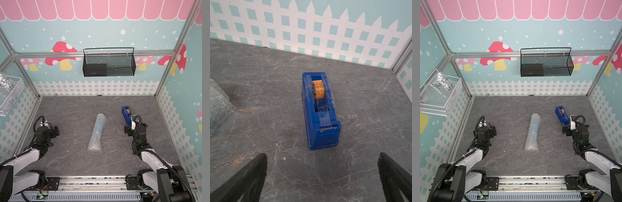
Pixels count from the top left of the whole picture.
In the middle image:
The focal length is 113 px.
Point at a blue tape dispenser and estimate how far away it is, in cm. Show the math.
Pixel: (321, 112)
Edge pixels: (316, 72), (326, 147)
Apparent span = √((326 − 316)² + (147 − 72)²) = 76 px
True span ≈ 16.0 cm
Depth = focal length × true span / apparent span = 113 × 16.0 / 76 = 23.8 cm
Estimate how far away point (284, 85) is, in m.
0.33
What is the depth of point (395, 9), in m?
0.38
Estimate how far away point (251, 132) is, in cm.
22.9
